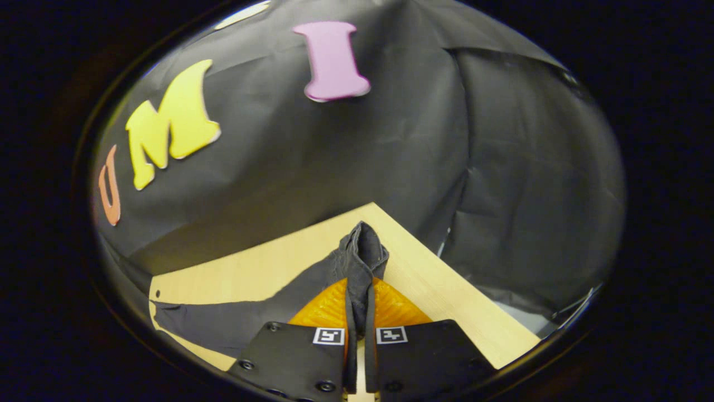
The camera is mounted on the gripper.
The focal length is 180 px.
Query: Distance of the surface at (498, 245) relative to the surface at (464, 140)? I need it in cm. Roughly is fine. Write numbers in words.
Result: fifty-three centimetres
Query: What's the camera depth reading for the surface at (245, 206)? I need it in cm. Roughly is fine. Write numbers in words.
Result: thirty-nine centimetres
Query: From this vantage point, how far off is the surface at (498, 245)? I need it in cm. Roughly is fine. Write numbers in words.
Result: fifty-eight centimetres
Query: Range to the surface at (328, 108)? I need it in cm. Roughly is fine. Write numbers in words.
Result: thirty-six centimetres
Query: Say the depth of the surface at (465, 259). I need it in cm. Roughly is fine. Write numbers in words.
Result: seventy-four centimetres
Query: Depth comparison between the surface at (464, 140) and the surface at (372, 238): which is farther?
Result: the surface at (464, 140)
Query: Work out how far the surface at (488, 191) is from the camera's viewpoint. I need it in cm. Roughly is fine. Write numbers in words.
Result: fifty-five centimetres
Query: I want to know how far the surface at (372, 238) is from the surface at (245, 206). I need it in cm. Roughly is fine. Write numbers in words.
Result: thirty-six centimetres
